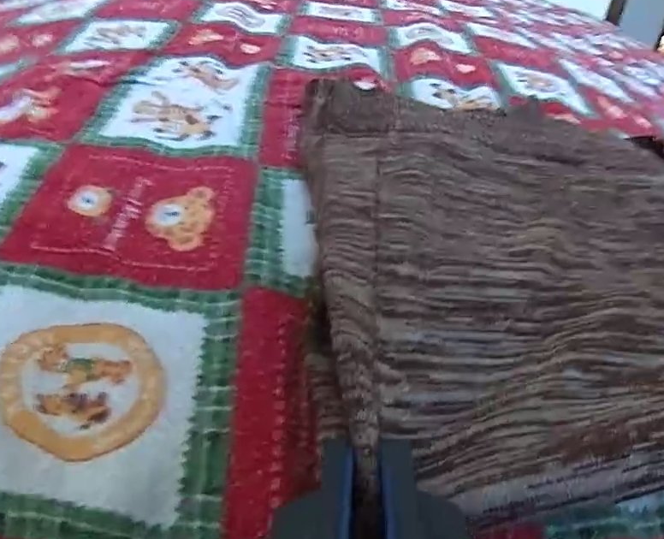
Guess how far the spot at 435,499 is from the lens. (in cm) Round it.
9
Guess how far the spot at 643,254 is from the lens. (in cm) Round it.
21
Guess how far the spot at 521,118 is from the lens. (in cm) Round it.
31
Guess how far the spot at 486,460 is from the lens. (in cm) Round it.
12
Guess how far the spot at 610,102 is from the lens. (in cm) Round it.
46
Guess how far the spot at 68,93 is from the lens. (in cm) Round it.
28
